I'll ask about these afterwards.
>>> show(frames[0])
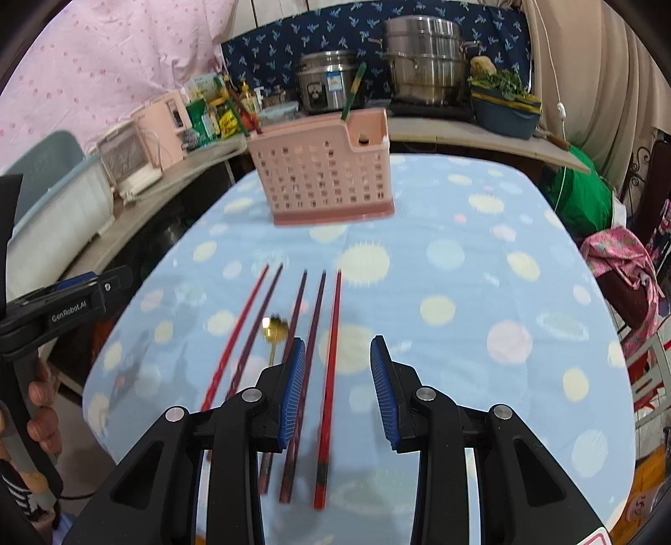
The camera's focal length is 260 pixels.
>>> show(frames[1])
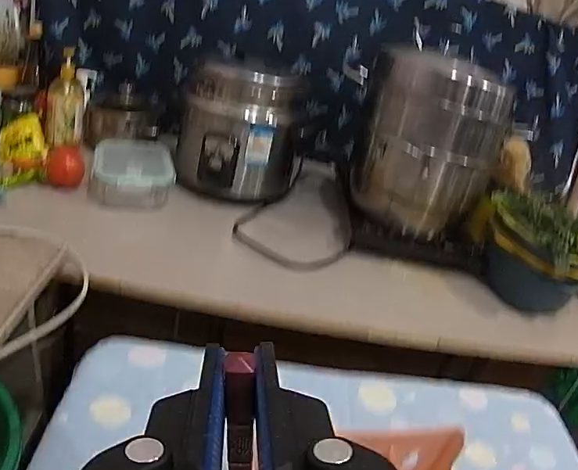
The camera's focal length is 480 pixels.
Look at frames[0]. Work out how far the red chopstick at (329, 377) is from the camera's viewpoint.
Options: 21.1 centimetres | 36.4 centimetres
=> 21.1 centimetres
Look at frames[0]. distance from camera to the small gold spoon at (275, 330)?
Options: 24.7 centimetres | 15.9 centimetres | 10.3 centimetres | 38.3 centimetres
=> 24.7 centimetres
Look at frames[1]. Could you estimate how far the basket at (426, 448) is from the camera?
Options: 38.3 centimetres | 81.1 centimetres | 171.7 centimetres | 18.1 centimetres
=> 38.3 centimetres
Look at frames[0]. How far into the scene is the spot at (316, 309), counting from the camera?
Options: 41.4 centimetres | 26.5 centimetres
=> 26.5 centimetres
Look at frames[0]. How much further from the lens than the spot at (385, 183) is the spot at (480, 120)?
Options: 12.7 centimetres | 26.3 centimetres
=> 26.3 centimetres
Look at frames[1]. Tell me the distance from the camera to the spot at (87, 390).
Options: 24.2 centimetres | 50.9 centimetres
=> 50.9 centimetres
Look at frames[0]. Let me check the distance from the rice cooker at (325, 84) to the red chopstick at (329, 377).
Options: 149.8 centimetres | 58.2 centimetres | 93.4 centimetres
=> 93.4 centimetres
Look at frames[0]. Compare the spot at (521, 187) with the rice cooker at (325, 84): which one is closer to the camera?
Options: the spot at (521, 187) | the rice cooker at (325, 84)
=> the spot at (521, 187)
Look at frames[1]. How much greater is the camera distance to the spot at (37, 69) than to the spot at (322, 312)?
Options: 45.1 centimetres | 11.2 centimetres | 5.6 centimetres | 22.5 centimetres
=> 22.5 centimetres
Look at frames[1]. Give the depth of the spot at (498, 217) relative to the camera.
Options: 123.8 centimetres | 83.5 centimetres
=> 83.5 centimetres
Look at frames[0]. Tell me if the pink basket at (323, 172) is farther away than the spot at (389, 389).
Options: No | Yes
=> Yes
